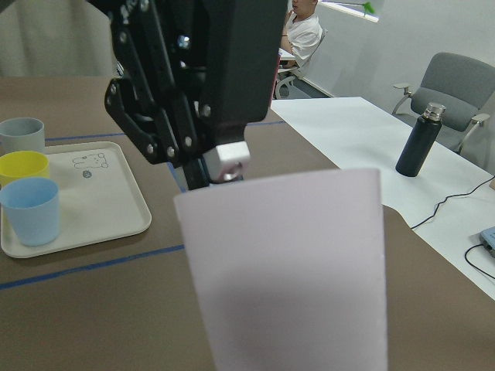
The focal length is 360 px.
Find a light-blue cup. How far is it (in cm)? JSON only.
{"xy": [29, 201], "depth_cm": 54.3}
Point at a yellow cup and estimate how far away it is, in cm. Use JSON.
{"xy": [21, 164], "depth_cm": 59.2}
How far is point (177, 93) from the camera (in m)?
0.193
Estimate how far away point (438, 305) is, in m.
0.567
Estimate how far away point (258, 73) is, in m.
0.178
